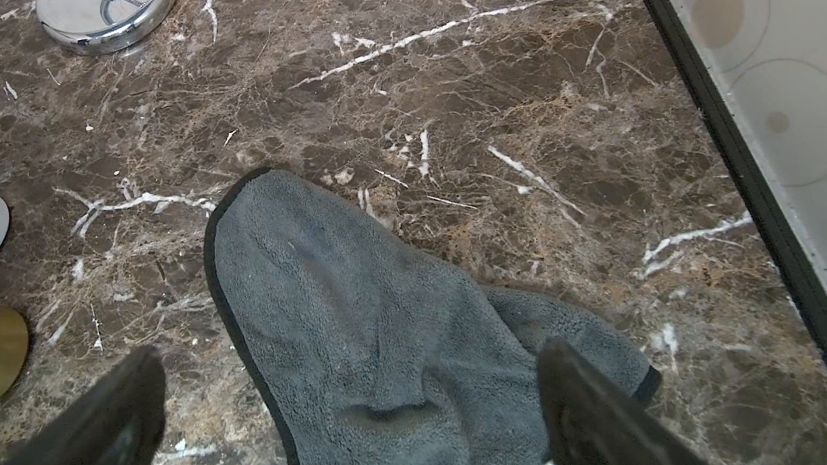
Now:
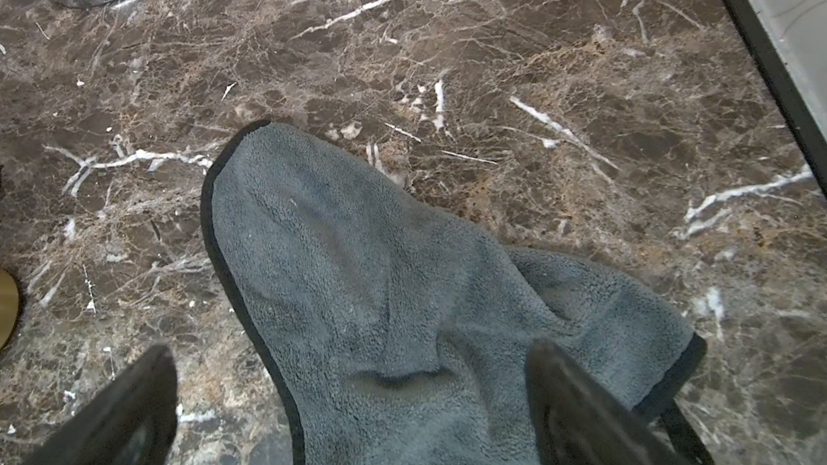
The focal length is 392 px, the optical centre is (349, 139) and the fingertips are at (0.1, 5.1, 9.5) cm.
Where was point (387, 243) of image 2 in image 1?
[377, 284]
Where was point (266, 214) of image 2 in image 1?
[266, 256]
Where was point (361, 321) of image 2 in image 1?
[353, 358]
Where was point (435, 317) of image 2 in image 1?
[421, 354]
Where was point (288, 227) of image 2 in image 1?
[286, 269]
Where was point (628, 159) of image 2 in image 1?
[592, 205]
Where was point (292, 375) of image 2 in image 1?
[289, 409]
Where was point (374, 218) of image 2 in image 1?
[365, 260]
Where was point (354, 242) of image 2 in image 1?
[347, 283]
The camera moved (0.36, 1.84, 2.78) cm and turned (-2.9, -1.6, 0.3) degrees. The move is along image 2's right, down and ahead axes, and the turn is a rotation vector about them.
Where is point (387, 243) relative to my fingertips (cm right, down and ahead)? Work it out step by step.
Same point in image 1: (377, 284)
Lens distortion: small, but non-square pixels can throw off triangulation
Depth by eye: about 24.9 cm
Right of the camera: about 2.4 cm
Down from the camera: about 6.1 cm
Offset = (right, down, depth) - fingertips = (2.4, 6.1, 24.9) - (0.1, 5.1, 9.5) = (2.3, 1.0, 15.4) cm
Is that point where the fingertips would close? no
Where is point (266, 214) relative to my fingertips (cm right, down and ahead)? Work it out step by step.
Same point in image 1: (266, 256)
Lens distortion: small, but non-square pixels can throw off triangulation
Depth by eye: about 26.8 cm
Right of the camera: about -5.7 cm
Down from the camera: about 4.8 cm
Offset = (right, down, depth) - fingertips = (-5.7, 4.8, 26.8) - (0.1, 5.1, 9.5) = (-5.8, -0.3, 17.3) cm
Is that point where the fingertips would close? no
